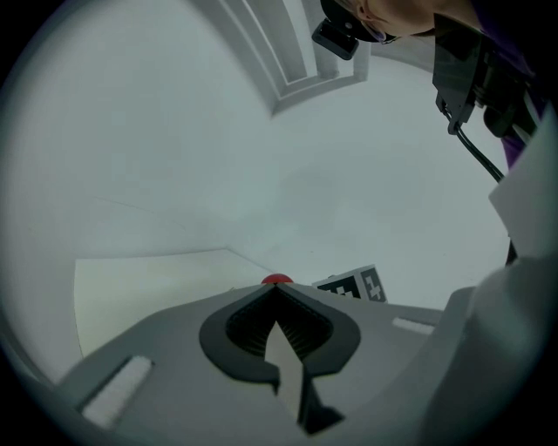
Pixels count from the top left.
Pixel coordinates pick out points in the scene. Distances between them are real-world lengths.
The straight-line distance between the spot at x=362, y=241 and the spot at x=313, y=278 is 272 mm.
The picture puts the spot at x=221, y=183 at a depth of 542 mm.
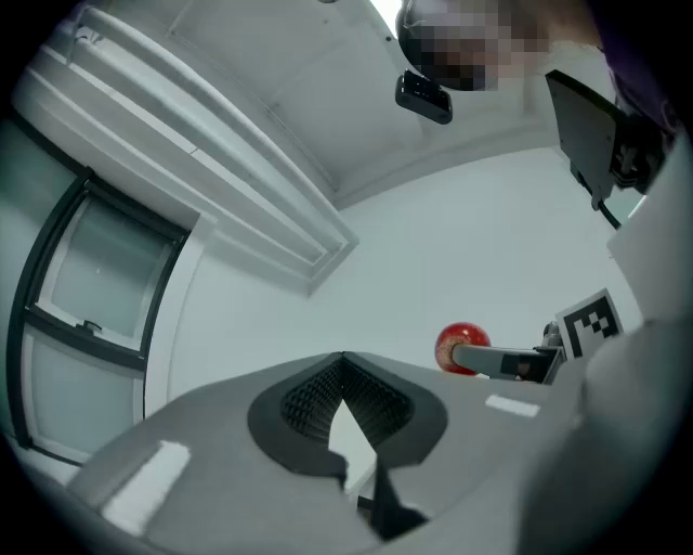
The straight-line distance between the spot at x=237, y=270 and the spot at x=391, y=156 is 1911 mm.
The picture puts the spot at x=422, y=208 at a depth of 1132 mm.
